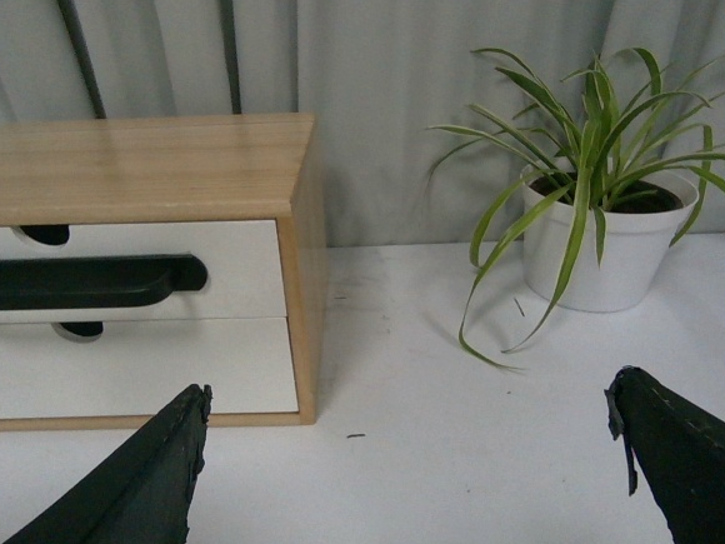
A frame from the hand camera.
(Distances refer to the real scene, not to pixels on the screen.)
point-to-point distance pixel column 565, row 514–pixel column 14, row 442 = 18 in
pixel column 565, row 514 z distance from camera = 14 in
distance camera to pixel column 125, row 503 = 3 in
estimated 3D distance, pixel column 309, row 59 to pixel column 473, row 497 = 18 in
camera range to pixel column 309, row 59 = 22 in
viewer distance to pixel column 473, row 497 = 15 in
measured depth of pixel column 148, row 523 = 3 in
